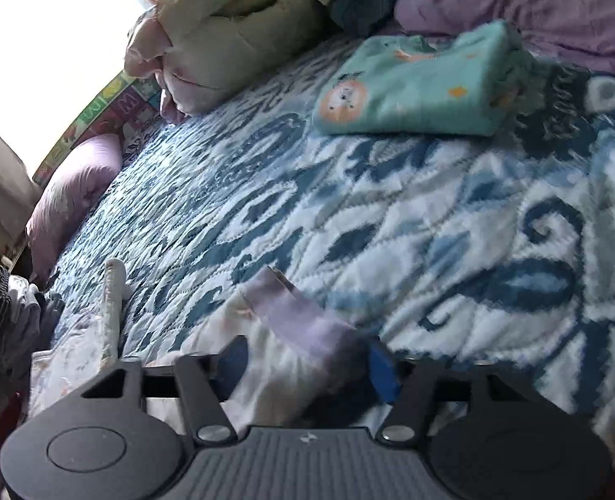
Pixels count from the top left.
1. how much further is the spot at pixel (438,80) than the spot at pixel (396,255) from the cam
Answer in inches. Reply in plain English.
My estimate is 1.3 inches.
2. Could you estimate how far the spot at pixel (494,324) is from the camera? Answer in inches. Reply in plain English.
That's 4.7 inches.
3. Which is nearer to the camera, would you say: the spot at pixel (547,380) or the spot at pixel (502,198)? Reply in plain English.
The spot at pixel (547,380) is nearer.
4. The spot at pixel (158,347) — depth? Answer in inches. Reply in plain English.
The camera is 9.6 inches from the spot at pixel (158,347).
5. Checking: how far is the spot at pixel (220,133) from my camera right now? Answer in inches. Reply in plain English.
Around 22.3 inches.
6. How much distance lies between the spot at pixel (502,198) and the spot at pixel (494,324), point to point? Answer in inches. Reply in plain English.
That's roughly 3.1 inches.
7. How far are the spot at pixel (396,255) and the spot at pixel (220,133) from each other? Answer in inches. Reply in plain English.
It comes to 20.0 inches.
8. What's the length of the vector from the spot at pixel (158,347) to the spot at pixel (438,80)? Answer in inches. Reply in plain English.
About 12.7 inches, straight-line.
